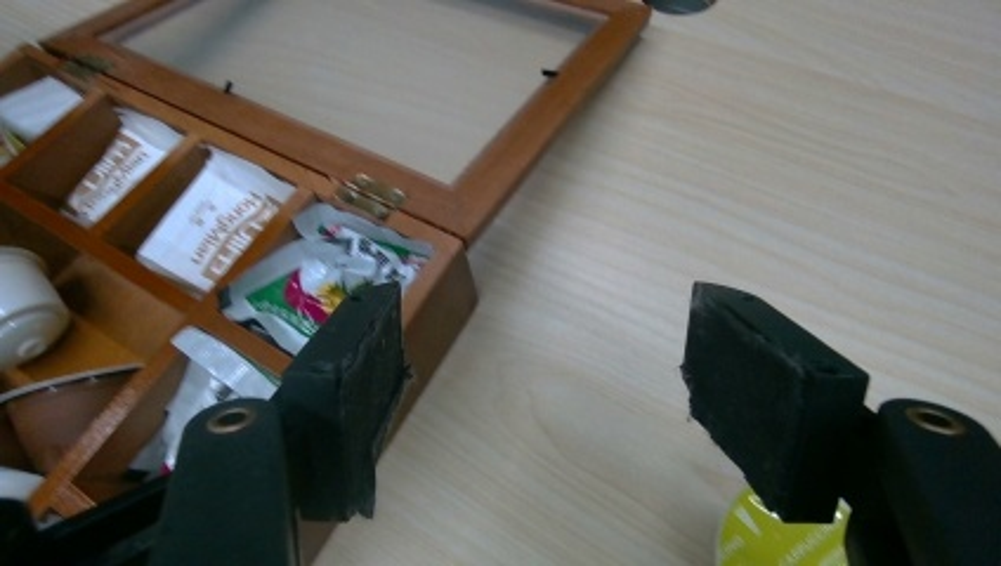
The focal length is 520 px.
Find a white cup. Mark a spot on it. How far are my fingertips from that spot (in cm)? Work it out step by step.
Where the fingertips would meet: pixel (540, 312), depth ≈ 11.2 cm
White cup: pixel (31, 310), depth ≈ 20.6 cm
Ahead = object depth − fingertip depth = 20.6 − 11.2 = 9.4 cm
Right of the fingertips ≈ -19.8 cm
Down from the fingertips ≈ 0.5 cm
Distance = √(ahead² + right² + down²) = √(9.4² + (-19.8)² + 0.5²) = 21.9 cm
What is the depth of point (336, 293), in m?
0.180
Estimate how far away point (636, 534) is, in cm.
18.1
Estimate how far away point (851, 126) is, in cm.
25.3
